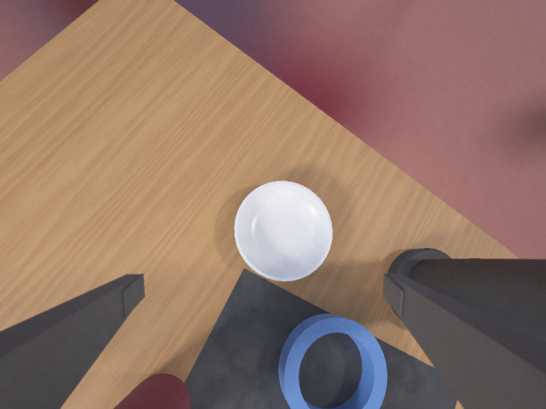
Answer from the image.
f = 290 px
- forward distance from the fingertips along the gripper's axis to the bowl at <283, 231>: 18.7 cm.
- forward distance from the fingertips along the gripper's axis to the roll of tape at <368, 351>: 14.1 cm.
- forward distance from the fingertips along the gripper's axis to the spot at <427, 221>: 22.5 cm.
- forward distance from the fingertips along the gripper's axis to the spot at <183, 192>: 18.8 cm.
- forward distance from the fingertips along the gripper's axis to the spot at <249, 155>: 21.4 cm.
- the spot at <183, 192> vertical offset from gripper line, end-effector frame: Up: 2.1 cm.
